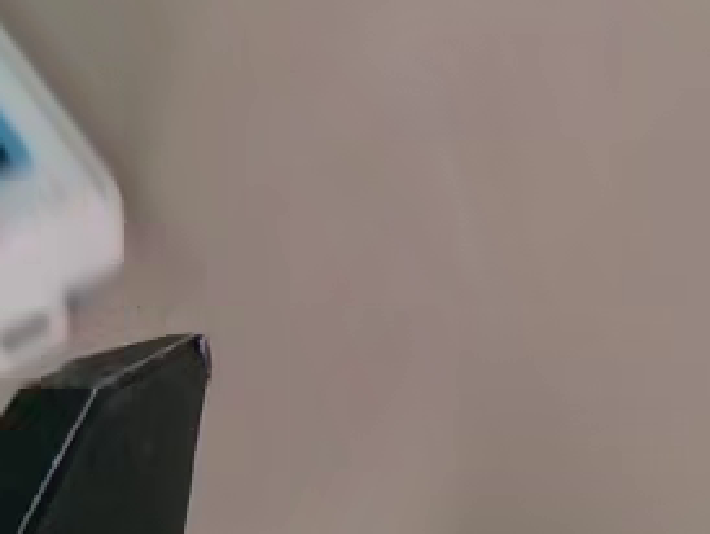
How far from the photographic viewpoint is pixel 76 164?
214 millimetres

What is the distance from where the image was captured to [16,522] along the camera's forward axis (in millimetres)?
66

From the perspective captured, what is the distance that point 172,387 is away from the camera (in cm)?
9.4

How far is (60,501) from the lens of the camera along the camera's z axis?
2.72 inches

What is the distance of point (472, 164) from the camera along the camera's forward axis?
276 millimetres

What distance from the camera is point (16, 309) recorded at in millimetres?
223

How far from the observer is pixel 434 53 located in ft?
0.95
